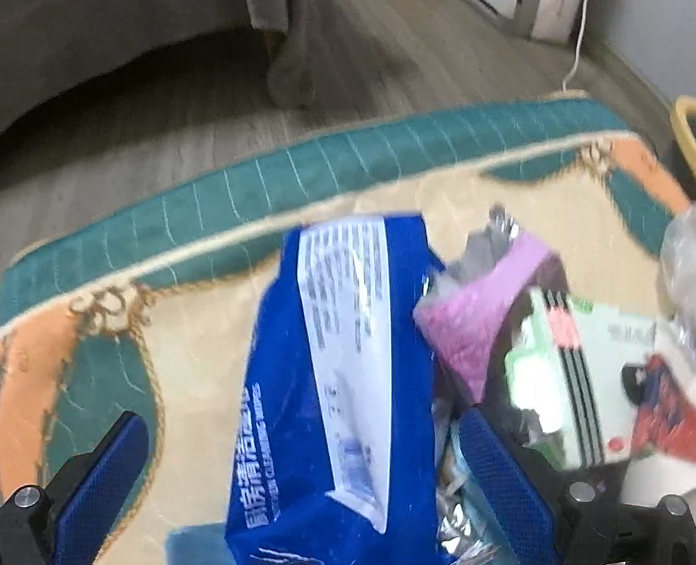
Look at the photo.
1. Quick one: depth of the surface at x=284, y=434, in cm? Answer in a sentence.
The range from the camera to the surface at x=284, y=434 is 12.6 cm.
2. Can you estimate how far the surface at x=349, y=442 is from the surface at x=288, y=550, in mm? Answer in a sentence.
The surface at x=288, y=550 and the surface at x=349, y=442 are 41 mm apart.
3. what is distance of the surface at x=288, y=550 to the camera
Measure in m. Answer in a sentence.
From where the picture was taken, the surface at x=288, y=550 is about 0.096 m away.
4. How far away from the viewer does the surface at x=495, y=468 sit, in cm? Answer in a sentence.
From the viewpoint of this photo, the surface at x=495, y=468 is 8.4 cm away.
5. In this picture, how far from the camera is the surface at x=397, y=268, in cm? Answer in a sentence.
Measured from the camera, the surface at x=397, y=268 is 13.9 cm away.
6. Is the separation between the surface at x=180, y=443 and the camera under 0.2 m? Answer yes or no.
yes
